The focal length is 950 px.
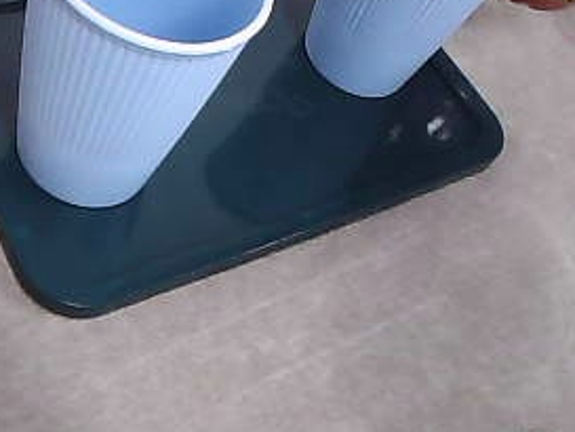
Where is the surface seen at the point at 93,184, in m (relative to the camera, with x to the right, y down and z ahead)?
(-0.075, -0.012, 0.365)

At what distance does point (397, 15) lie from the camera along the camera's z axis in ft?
1.41

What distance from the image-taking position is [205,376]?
365 mm

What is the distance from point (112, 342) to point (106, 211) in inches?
2.23

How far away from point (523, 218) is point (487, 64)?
0.10 meters

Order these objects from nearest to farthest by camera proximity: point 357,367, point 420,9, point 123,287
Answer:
point 123,287, point 357,367, point 420,9

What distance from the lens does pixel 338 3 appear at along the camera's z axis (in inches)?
17.54

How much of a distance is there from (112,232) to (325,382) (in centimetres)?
10.5

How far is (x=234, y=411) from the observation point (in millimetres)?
362

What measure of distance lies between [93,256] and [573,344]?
0.737ft

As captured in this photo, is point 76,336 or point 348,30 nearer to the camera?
point 76,336

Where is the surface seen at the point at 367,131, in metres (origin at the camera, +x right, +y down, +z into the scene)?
(0.038, -0.041, 0.469)

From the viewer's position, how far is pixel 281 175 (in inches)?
16.97

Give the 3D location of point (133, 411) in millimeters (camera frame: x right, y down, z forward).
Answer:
(-56, 72, 345)

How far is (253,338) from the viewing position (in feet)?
1.26

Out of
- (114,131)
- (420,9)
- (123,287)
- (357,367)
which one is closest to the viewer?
(114,131)

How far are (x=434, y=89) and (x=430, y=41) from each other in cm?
5.9

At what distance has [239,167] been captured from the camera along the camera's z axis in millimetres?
425

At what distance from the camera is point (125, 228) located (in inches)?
15.07

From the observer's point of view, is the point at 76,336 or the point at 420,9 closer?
the point at 76,336

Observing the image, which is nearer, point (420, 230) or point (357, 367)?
point (357, 367)

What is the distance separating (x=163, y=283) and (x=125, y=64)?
0.10 metres

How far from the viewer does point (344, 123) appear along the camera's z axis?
0.47m
